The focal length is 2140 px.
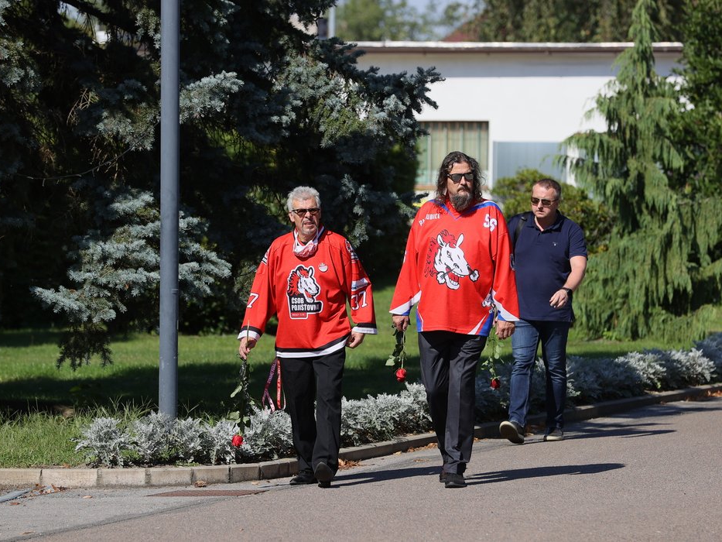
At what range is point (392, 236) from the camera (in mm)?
21739

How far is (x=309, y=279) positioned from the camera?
13.5 metres

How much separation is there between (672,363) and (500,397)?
5.20 m

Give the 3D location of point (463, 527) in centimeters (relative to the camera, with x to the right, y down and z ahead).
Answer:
(53, 134, 1120)

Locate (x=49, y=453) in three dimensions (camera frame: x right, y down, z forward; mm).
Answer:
(-2215, 1298, 15237)

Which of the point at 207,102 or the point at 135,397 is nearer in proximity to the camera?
the point at 207,102

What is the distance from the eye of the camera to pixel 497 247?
13.4 metres

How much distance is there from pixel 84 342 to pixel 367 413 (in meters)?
3.41

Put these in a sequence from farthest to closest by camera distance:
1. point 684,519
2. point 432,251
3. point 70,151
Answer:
point 70,151
point 432,251
point 684,519

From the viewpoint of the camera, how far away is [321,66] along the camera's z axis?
19.6 meters

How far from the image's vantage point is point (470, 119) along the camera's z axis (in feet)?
172

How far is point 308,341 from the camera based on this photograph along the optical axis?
1345 cm

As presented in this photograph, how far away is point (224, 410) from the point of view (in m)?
19.6

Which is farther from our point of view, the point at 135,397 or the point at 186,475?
the point at 135,397

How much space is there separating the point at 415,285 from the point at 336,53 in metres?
6.46

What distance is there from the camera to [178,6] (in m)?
15.7

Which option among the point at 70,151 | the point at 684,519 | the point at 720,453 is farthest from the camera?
the point at 70,151

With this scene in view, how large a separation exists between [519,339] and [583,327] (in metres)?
15.7

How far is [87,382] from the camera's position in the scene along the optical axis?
21.9 meters

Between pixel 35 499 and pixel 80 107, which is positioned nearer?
pixel 35 499

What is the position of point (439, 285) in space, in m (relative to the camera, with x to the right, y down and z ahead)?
(0.49, 0.09, 13.44)

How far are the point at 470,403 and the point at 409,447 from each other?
12.9ft

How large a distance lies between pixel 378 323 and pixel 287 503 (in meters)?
26.4
